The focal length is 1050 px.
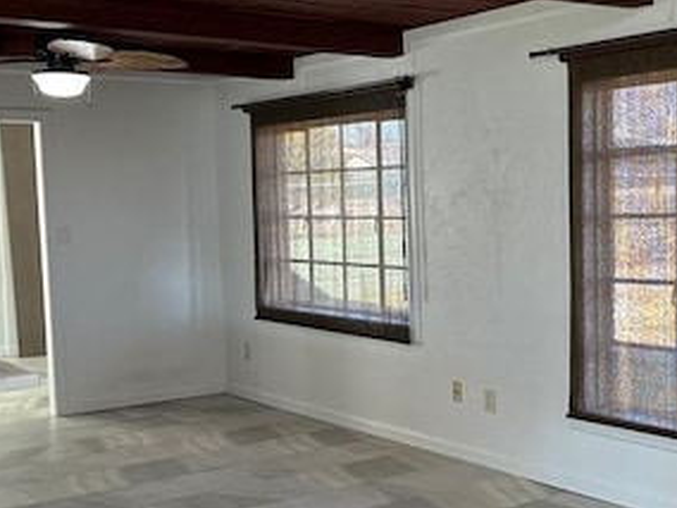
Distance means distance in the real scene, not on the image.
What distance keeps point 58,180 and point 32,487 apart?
2333 millimetres

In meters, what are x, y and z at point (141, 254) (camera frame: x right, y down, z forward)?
(-1.33, 0.00, 7.22)

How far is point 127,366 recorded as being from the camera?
7203mm

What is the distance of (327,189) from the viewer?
6317mm

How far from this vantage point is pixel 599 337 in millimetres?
4513

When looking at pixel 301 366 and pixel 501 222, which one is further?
pixel 301 366

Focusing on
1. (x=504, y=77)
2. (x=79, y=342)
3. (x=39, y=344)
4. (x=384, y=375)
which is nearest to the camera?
(x=504, y=77)

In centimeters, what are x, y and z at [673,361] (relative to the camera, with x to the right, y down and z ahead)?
(138, 44, 421)

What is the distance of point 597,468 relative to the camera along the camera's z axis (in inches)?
180

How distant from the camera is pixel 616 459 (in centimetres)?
448

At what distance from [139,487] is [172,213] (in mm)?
2619

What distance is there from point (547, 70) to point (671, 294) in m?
1.20

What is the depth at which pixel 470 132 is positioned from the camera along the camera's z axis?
5.16 meters

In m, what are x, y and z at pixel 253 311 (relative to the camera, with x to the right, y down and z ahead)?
(-0.57, 0.39, 7.13)

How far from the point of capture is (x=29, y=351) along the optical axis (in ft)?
31.4

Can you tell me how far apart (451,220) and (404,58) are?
0.94 meters

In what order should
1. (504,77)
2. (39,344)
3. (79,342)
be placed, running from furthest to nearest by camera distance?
(39,344) > (79,342) > (504,77)

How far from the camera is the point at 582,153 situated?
178 inches

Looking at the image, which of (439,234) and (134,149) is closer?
(439,234)

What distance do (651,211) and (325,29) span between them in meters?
1.99

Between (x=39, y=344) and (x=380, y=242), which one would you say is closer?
(x=380, y=242)

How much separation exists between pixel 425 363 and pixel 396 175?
1.04 metres

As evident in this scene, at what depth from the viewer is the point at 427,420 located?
5606 mm
